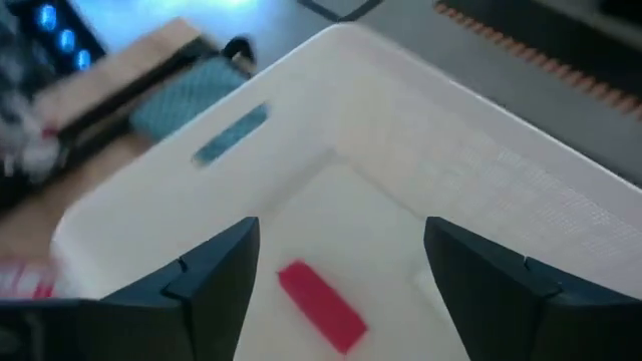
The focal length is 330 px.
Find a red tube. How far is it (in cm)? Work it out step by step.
Location: (321, 303)
Edges: (285, 266), (356, 341)
Size in pixels = √((356 - 285)² + (341 - 266)²) = 103 px
Actual size ≈ 11.4 cm
Distance from the camera = focal length × actual size / size in pixels = 330 × 11.4 / 103 = 36.5 cm
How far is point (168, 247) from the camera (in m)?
0.30
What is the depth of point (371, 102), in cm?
34.6
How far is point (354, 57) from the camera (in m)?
0.32
